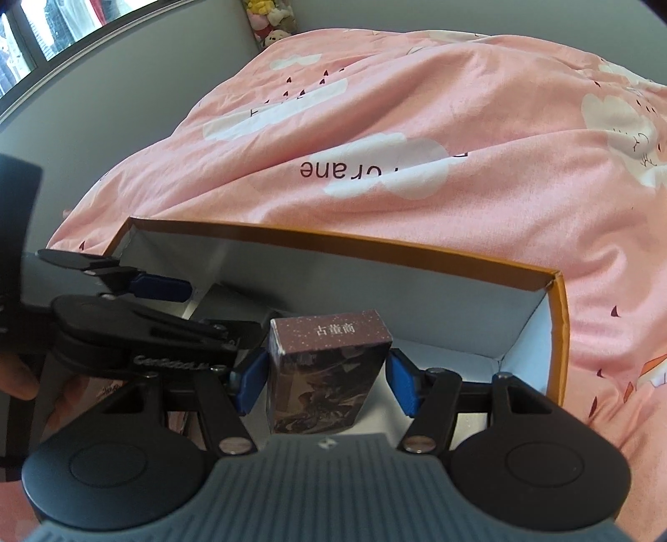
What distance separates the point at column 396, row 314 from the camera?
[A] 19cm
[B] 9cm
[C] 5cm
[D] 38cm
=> [A] 19cm
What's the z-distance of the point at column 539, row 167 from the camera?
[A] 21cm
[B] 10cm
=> [A] 21cm
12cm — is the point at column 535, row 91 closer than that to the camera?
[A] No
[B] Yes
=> [A] No
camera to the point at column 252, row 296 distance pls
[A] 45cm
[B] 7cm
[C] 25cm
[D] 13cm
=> [C] 25cm
